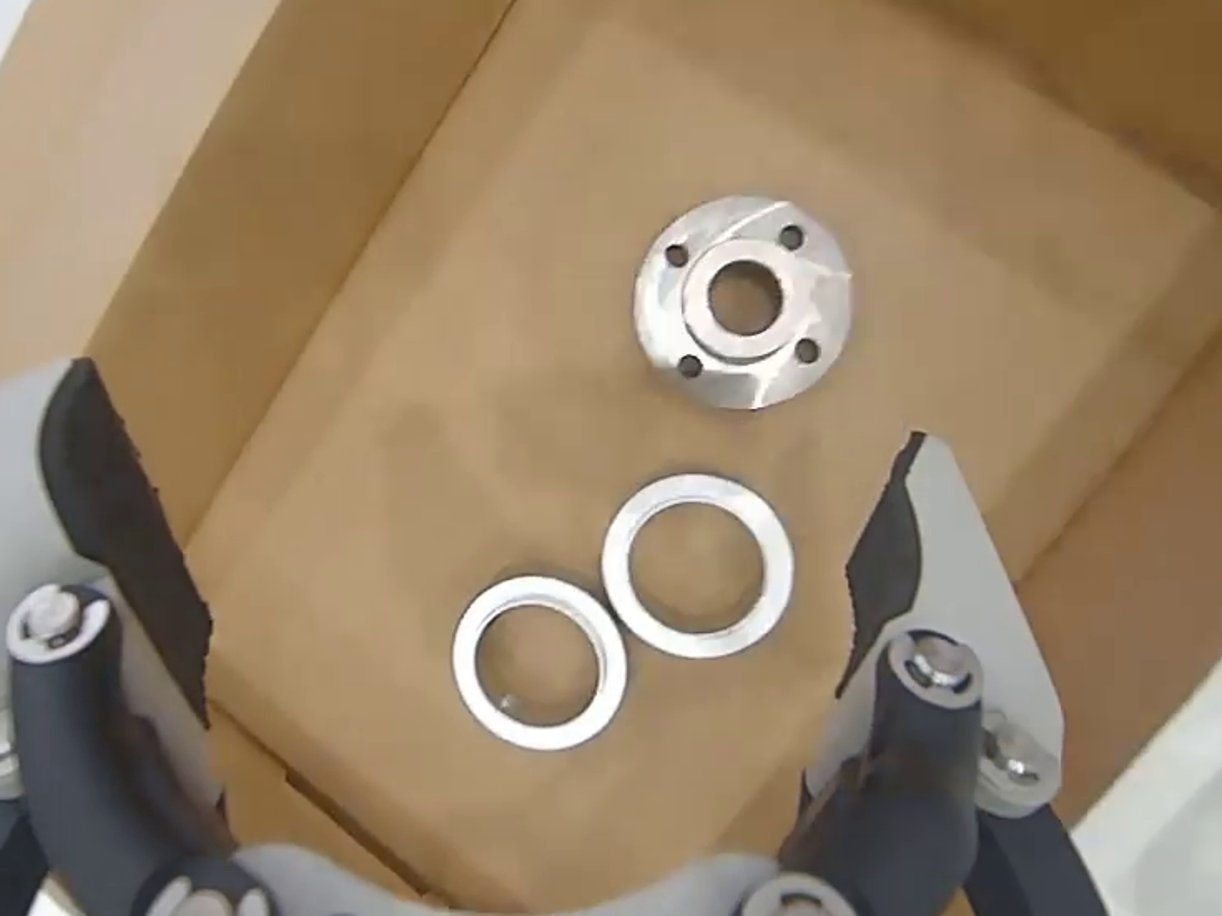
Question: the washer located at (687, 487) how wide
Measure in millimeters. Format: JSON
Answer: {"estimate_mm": 49}

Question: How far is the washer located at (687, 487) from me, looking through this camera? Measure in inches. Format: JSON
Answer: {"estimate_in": 8}

